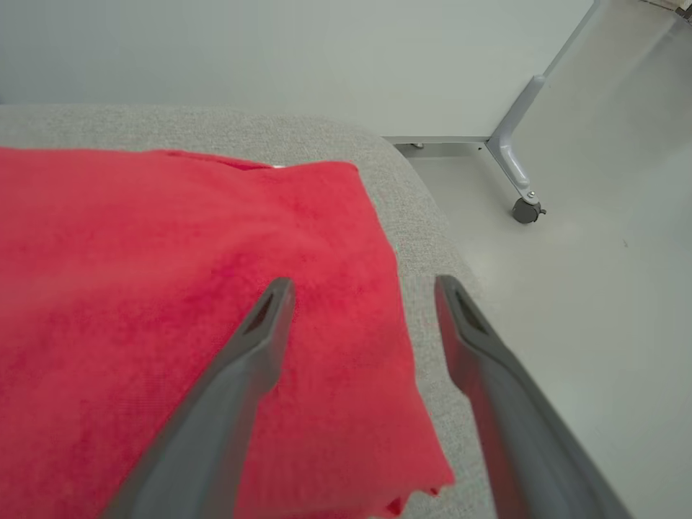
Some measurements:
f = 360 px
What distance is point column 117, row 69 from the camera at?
approx. 46.4 cm
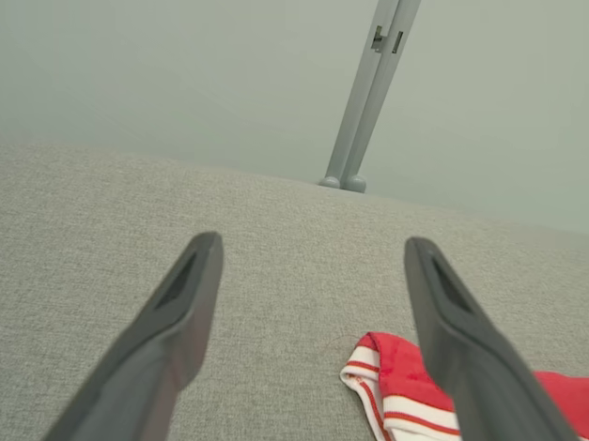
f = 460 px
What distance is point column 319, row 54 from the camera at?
approx. 69.5 cm
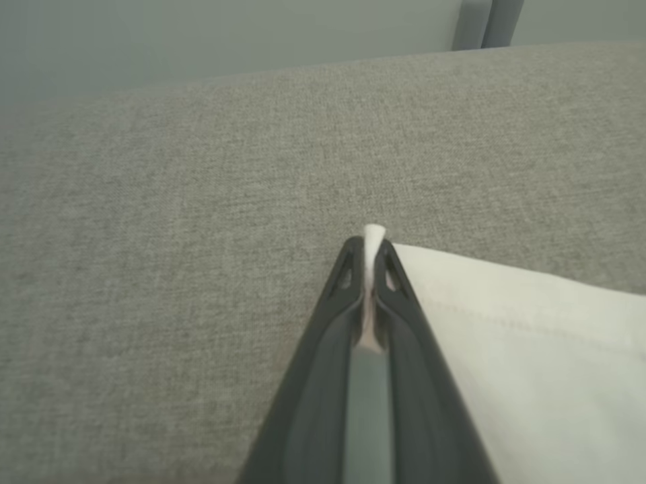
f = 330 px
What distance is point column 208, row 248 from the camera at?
approx. 10.2 cm
